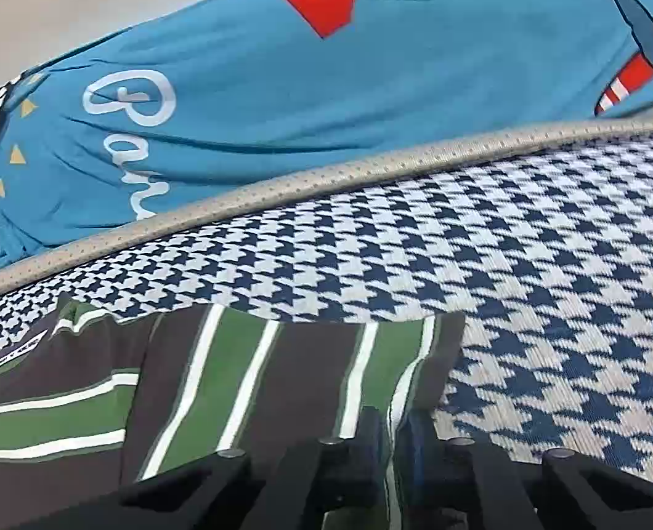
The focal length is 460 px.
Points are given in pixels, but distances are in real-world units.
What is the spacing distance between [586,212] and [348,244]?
0.14 metres

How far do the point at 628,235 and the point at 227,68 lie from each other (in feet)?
0.99

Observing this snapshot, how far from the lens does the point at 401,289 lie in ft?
0.73

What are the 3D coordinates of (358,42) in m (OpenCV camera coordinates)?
(0.020, -0.174, 0.328)

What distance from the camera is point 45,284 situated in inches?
13.37

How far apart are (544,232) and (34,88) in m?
0.42

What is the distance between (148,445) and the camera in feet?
0.57

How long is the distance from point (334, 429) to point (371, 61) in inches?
10.94

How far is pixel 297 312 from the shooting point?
0.23m

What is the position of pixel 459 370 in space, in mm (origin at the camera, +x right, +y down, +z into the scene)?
(53, 42, 176)

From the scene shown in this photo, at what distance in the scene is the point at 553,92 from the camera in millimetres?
335

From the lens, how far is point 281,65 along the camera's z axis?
13.08 inches

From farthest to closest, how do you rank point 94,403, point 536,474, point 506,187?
point 506,187 → point 94,403 → point 536,474

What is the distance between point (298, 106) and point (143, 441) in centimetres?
26.1

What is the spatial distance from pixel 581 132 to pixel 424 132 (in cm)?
13.0

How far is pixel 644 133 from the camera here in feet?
1.06

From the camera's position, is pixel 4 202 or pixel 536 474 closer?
pixel 536 474

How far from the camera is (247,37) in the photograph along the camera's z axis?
12.87 inches

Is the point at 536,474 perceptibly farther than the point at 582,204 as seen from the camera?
No

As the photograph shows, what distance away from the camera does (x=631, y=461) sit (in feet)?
0.40

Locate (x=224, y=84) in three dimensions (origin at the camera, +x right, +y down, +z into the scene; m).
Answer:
(-0.082, -0.142, 0.335)

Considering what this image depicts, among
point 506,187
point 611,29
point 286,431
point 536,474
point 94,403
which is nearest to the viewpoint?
point 536,474

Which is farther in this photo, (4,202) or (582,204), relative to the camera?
(4,202)
